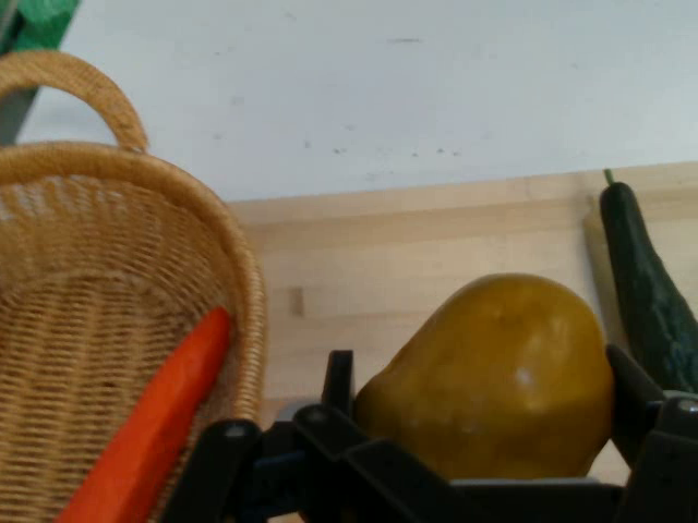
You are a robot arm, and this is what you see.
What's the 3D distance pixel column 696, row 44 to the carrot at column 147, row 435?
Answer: 47cm.
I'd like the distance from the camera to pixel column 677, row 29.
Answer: 50cm.
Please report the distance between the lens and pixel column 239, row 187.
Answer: 46cm.
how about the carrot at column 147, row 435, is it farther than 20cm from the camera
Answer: Yes.
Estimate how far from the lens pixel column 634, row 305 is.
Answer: 34cm.
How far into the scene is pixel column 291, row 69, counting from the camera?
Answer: 53cm.
